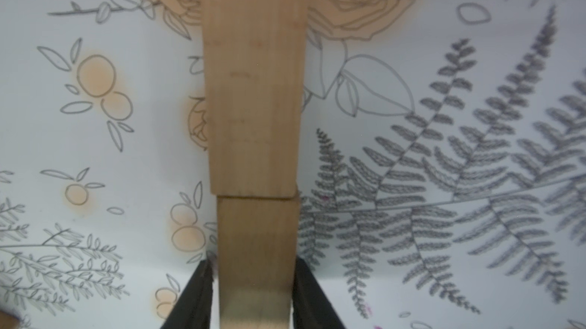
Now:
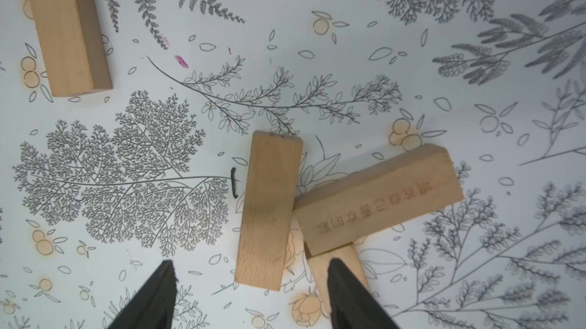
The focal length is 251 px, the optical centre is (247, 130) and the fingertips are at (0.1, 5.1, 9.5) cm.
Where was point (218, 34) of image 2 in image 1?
[439, 317]
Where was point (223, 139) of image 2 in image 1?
out of view
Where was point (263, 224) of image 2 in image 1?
out of view
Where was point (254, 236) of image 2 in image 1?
out of view
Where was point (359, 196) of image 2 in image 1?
out of view
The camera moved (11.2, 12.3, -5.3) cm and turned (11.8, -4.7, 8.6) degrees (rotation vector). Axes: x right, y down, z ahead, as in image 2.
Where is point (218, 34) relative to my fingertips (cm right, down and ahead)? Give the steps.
Same point in image 1: (439, 317)
Lens distortion: small
With the camera's turn undone = (439, 317) rotated by (-11.8, 4.7, -8.6) degrees = (558, 391)
Parallax in y = 391 - 34 = 357 px
Pixels from centre = 391 - 130 = 261 px
Depth = (focal length * move down - pixels from centre * move ahead) / parallax = (251 * 12.3 - 261 * (-5.3)) / 357 = (3087.3 - (-1383.3)) / 357 = 4470.6 / 357 = 12.5 cm
Right of the camera ~ -1.5 cm
Down from the camera ~ -4.5 cm
Offset = (right, down, depth) - fingertips = (-1.5, -4.5, 12.5) - (0.1, 5.1, 9.5) = (-1.6, -9.6, 3.0) cm
Would the fingertips close on that exact spot? no
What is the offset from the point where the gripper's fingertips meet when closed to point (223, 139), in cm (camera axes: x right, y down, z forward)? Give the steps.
Same point in image 1: out of view, so can't triangulate
Depth by eye ~ 13.8 cm
Right of the camera = (x - centre x) * depth / focal length = (223 - 247) * 13.8 / 251 = -1.3 cm
Down from the camera = (y - centre y) * depth / focal length = (139 - 130) * 13.8 / 251 = 0.5 cm
Offset = (right, down, depth) - fingertips = (-1.3, 0.5, 13.8) - (0.1, 5.1, 9.5) = (-1.4, -4.6, 4.3) cm
Would the fingertips close on that exact spot? no
